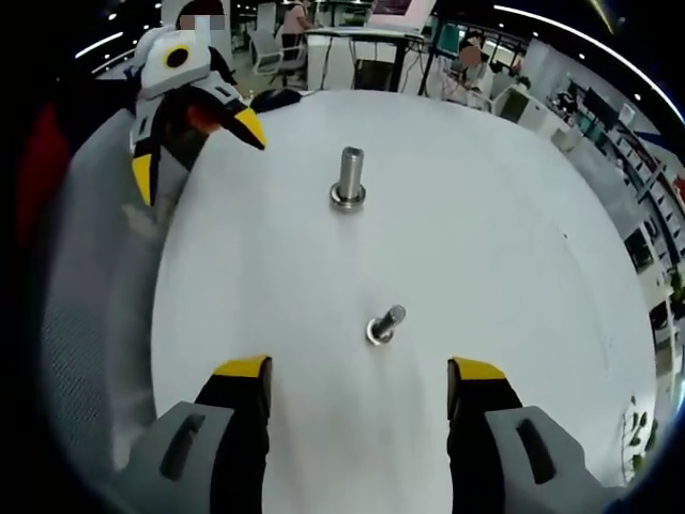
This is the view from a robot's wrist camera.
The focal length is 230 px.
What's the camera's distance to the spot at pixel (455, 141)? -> approx. 344 mm
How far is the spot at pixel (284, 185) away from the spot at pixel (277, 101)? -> approx. 259 mm
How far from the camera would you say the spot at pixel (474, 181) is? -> approx. 286 mm
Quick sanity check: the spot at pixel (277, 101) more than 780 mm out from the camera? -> no
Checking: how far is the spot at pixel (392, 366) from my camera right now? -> approx. 160 mm
